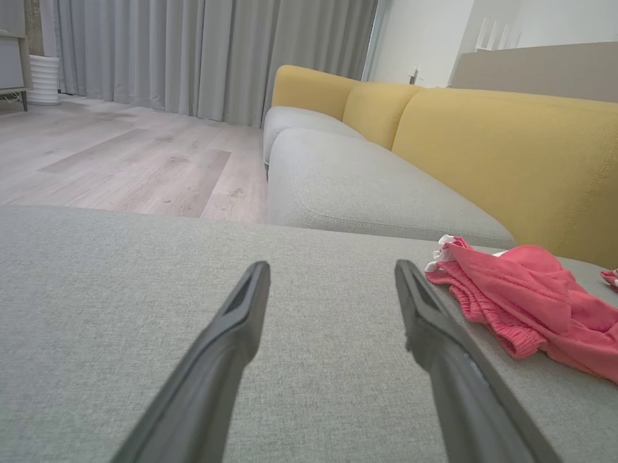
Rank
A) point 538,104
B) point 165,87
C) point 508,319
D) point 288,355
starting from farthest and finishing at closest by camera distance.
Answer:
1. point 165,87
2. point 538,104
3. point 508,319
4. point 288,355

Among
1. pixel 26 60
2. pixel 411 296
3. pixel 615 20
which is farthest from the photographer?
pixel 26 60

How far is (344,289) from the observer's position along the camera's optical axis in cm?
29.8

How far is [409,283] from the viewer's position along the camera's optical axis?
91mm

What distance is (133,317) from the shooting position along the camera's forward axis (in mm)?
227

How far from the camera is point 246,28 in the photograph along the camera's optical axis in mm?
3187

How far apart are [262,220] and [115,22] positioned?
3.014 meters

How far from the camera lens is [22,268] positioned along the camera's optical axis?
0.860 feet

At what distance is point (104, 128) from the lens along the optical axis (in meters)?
2.252

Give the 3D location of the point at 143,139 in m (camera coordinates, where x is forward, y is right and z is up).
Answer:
(2.172, -1.097, 0.612)

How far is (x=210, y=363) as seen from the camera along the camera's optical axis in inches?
2.68

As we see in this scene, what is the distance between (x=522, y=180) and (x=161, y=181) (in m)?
1.462

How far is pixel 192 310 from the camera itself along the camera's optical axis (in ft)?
0.792

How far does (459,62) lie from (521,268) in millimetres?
1813

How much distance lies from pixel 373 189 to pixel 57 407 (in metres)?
0.666

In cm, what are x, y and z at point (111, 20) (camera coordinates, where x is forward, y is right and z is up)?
(302.3, -183.3, 196.3)

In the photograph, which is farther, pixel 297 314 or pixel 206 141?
pixel 206 141

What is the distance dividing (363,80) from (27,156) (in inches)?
116.44

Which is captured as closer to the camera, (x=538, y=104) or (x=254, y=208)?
(x=538, y=104)

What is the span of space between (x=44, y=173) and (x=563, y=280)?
1758mm

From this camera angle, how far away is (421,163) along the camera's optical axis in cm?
131.9

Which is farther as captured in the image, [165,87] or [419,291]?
[165,87]

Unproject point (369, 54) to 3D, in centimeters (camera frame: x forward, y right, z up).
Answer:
(332.9, 63.4, 185.8)
